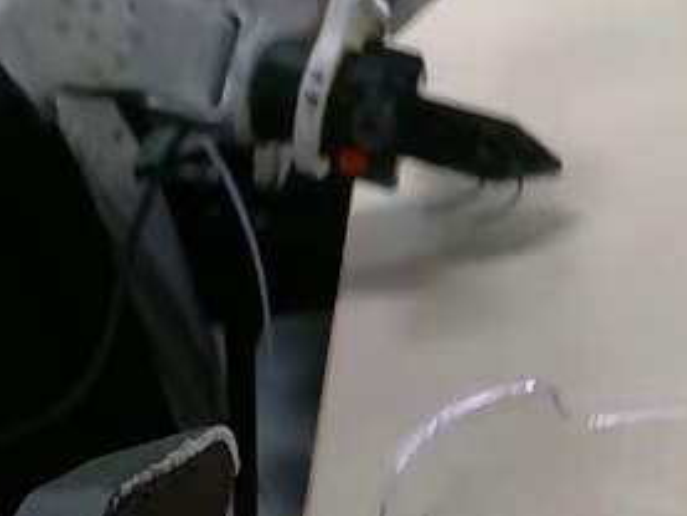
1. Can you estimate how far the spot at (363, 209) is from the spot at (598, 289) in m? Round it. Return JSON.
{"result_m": 0.15}
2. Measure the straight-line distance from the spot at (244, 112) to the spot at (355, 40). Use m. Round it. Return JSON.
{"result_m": 0.06}
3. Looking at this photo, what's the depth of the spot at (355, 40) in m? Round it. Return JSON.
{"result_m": 0.46}
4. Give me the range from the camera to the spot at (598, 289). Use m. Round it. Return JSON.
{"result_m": 0.41}
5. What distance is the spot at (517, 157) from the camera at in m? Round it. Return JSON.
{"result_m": 0.45}
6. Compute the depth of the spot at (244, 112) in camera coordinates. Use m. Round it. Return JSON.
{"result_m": 0.47}
